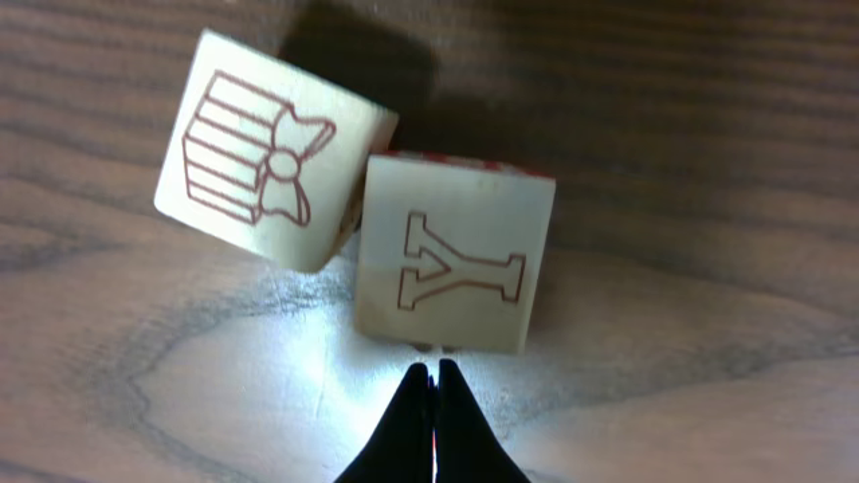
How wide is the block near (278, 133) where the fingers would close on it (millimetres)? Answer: Approximately 31mm.
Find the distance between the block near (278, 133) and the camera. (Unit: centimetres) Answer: Approximately 6.8cm.
